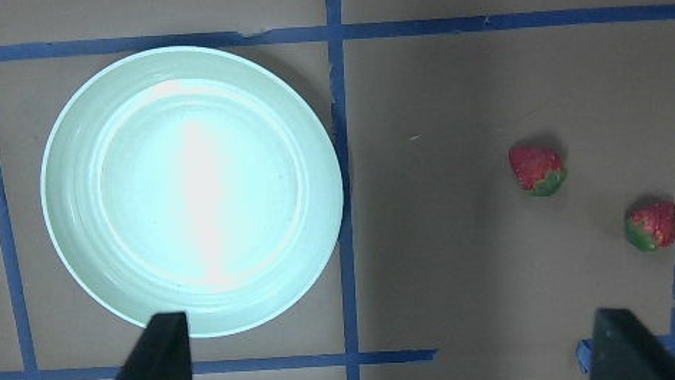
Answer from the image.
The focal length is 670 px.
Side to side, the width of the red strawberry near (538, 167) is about 3.4 centimetres.
